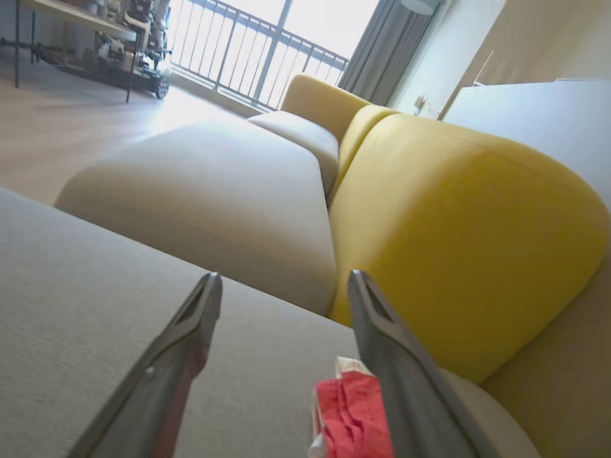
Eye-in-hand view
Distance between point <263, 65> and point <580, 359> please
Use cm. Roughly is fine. 399
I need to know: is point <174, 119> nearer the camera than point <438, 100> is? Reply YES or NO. NO
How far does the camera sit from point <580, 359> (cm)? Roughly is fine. 48
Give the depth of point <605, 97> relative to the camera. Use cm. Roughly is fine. 70
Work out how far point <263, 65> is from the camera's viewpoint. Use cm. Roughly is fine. 375
